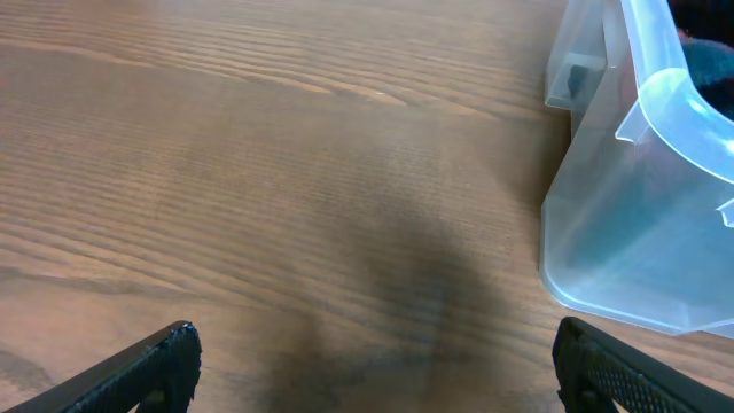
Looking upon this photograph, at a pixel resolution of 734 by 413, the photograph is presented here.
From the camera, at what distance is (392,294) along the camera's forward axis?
0.21 m

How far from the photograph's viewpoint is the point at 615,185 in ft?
0.46

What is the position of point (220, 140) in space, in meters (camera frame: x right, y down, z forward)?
(-0.110, -0.049, 0.273)

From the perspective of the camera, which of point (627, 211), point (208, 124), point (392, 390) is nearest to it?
point (627, 211)

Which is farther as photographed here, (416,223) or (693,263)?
(416,223)

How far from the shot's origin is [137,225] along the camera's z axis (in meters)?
0.23

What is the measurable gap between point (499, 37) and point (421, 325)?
0.29 m

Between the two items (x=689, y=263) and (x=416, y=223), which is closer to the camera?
(x=689, y=263)

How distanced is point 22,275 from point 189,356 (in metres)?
0.19

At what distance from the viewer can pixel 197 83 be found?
0.31 m

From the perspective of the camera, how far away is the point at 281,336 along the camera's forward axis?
19.5cm

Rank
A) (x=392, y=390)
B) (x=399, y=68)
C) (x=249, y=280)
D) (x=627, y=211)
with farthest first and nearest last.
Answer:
(x=399, y=68), (x=249, y=280), (x=392, y=390), (x=627, y=211)

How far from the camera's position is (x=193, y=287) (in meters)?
0.21

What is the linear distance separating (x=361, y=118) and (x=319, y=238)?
109 mm

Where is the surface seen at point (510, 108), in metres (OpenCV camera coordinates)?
(0.113, -0.079, 0.299)

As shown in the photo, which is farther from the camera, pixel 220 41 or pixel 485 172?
pixel 220 41

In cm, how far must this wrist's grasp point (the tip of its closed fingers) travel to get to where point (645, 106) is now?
10.2

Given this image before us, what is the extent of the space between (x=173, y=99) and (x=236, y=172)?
101 mm

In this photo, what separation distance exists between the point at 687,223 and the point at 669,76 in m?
0.05

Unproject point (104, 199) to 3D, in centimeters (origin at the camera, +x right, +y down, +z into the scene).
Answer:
(-17.4, -0.5, 24.2)

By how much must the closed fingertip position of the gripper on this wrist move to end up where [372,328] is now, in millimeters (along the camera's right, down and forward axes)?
(2, 31, 103)

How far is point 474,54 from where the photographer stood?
0.34 meters

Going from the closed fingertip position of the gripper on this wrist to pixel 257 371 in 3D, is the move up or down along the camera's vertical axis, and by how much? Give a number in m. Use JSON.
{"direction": "down", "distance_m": 0.048}

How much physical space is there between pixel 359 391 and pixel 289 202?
0.399 feet

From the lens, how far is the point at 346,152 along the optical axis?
10.60 inches

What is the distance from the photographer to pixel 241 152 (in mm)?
268

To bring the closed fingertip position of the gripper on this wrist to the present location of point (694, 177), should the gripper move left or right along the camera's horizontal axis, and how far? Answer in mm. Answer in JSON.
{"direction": "right", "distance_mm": 95}
